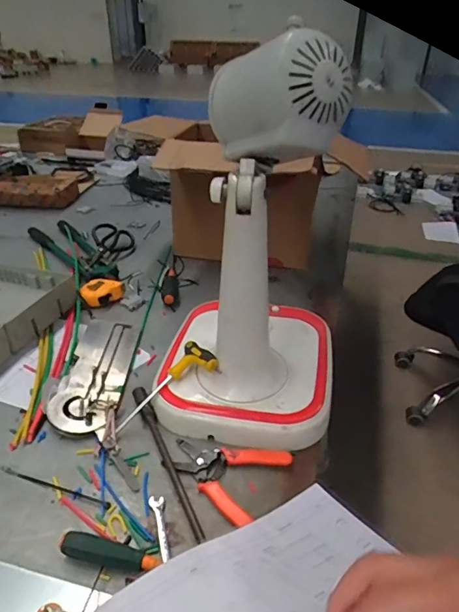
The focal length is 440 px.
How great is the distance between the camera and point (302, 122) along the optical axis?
1.422ft

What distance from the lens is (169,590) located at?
37.1 cm

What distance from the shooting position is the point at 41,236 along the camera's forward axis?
1.099 metres

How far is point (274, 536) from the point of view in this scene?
17.83 inches

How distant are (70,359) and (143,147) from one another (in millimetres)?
1405

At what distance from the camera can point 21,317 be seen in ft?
2.397

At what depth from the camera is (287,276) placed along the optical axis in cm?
97.6

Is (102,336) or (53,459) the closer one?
(53,459)

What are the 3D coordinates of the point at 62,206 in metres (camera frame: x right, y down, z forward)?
(-0.502, -0.300, 1.319)

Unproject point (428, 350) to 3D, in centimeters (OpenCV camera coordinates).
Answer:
(70.2, 15.7, 154.1)

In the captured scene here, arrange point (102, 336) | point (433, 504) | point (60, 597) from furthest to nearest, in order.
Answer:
point (433, 504) > point (102, 336) > point (60, 597)

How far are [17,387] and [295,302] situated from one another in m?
0.575

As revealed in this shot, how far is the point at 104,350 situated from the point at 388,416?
107.1cm

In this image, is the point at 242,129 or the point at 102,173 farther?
the point at 102,173

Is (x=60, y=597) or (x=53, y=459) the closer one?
(x=60, y=597)

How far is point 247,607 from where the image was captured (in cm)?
35.9

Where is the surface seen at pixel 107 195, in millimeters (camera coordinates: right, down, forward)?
(-402, -364, 1440)

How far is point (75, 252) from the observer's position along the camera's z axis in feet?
3.423

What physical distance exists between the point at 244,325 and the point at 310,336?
186mm

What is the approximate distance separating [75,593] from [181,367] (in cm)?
27.3

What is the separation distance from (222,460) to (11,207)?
3.692 feet

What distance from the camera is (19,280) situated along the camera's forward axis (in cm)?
87.8

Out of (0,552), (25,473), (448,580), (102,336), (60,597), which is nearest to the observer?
(448,580)
